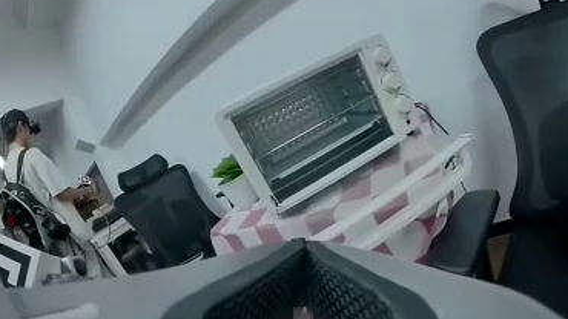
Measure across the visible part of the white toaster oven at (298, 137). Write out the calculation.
Real span ≈ 40.0 cm
Opposite edges: (241, 166), (404, 84)
Apparent span = √((404 - 241)² + (166 - 84)²) = 182 px
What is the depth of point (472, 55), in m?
0.68
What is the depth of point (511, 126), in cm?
48.5
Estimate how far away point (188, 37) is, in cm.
103.6
